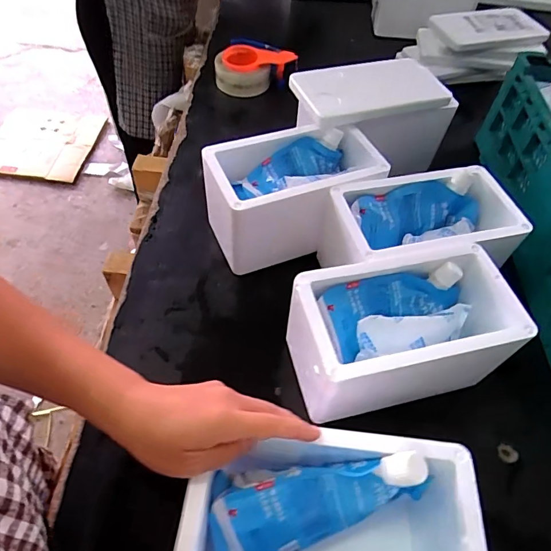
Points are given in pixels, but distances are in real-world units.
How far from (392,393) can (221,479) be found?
0.202 meters

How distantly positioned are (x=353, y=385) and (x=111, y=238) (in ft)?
4.548

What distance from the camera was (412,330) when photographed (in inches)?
17.89

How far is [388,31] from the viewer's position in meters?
1.014

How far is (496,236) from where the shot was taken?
1.668ft

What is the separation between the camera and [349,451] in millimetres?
355

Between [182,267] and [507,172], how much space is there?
55.9 cm

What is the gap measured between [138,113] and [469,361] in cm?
107.8

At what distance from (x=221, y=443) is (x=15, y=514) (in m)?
0.138

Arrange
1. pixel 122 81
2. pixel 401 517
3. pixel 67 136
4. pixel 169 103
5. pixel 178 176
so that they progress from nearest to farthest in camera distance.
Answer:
pixel 401 517, pixel 178 176, pixel 169 103, pixel 122 81, pixel 67 136

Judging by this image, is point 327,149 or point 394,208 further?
point 327,149

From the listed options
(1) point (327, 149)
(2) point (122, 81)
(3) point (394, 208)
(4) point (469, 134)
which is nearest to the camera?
(3) point (394, 208)

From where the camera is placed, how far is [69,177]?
1915 millimetres

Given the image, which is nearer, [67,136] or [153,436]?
[153,436]

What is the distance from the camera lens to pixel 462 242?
0.493m

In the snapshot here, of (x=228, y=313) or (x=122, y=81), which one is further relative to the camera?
(x=122, y=81)

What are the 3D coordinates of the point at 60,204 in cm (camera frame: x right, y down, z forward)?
(-90.7, -30.1, 179.8)

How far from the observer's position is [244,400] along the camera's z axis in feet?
1.149

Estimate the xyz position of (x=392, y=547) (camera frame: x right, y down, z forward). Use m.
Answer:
(0.115, 0.268, 0.420)

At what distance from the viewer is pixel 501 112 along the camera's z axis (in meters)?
0.750

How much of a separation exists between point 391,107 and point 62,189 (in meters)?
1.660

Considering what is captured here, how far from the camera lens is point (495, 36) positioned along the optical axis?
88.3 centimetres

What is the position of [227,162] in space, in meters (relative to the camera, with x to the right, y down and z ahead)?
(-0.065, -0.153, 0.576)
